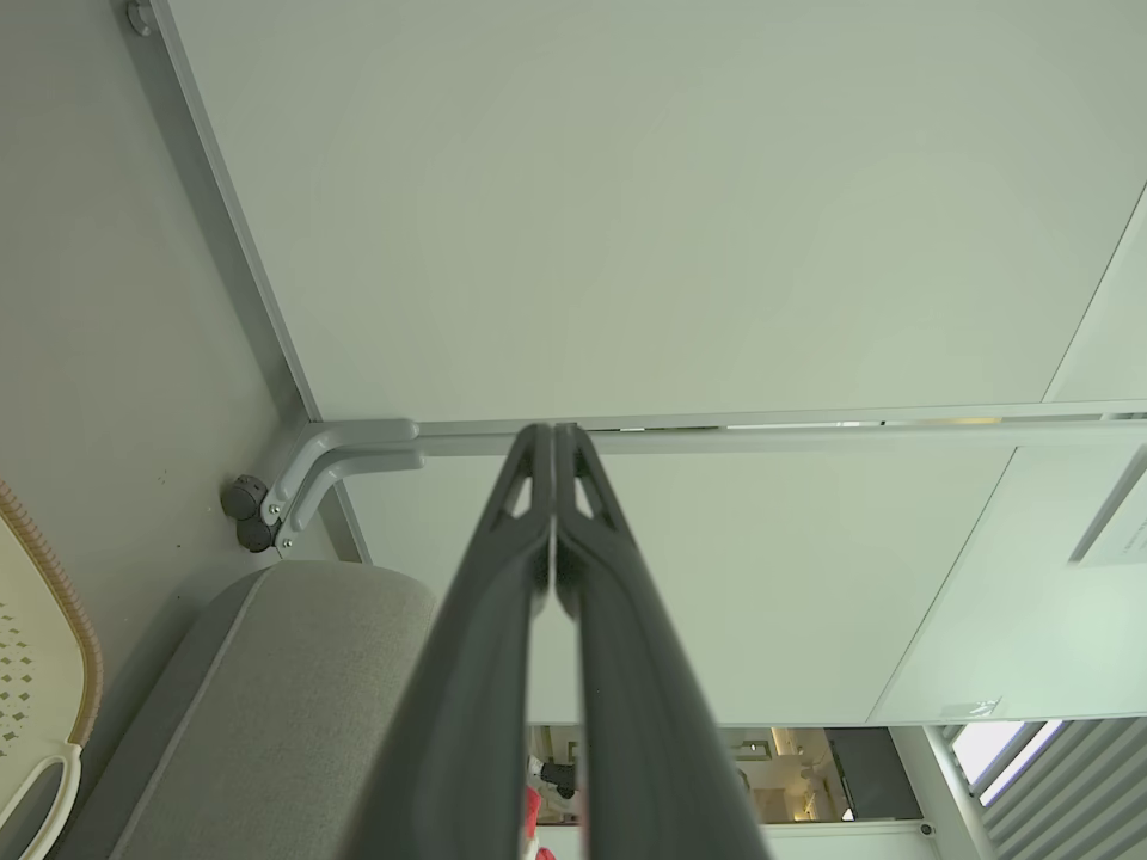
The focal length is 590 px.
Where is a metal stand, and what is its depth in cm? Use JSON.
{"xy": [335, 455], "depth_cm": 98.3}
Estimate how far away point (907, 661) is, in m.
1.29
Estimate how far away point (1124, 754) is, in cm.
228.6
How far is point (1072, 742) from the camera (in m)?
2.57
